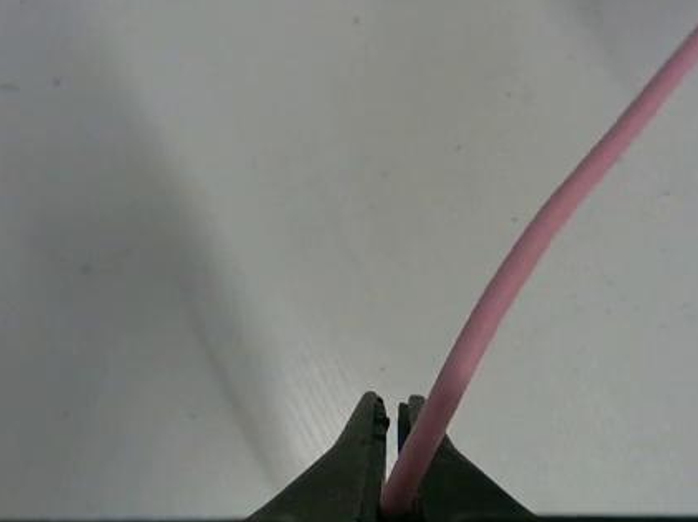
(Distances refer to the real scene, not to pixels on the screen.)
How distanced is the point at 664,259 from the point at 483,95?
0.140m

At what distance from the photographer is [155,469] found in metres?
0.308

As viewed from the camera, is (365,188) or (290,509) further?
(365,188)

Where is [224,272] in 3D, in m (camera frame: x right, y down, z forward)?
(-0.060, 0.006, 0.326)

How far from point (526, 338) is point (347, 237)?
11.1 centimetres

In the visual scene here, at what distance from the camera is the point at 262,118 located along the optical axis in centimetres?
33.9

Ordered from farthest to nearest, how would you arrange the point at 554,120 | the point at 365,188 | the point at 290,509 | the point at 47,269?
1. the point at 554,120
2. the point at 365,188
3. the point at 47,269
4. the point at 290,509

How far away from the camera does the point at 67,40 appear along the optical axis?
1.080 ft

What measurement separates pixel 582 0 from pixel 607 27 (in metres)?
0.021

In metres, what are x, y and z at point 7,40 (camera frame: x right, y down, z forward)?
(-0.160, -0.103, 0.325)

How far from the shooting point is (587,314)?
0.352m

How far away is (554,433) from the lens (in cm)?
34.0

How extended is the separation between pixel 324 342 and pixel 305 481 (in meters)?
0.239

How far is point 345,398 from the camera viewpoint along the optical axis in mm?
326

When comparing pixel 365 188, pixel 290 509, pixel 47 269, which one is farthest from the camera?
pixel 365 188

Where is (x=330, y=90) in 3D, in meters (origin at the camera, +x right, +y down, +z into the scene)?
(-0.009, -0.088, 0.347)

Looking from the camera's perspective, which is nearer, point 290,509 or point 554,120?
point 290,509

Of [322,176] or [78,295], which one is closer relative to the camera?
[78,295]

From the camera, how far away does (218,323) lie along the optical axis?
32.2cm

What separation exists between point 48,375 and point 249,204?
4.82 inches

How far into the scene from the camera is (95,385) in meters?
0.309

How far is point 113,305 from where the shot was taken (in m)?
0.316

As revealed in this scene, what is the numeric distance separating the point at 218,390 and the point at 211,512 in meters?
0.059
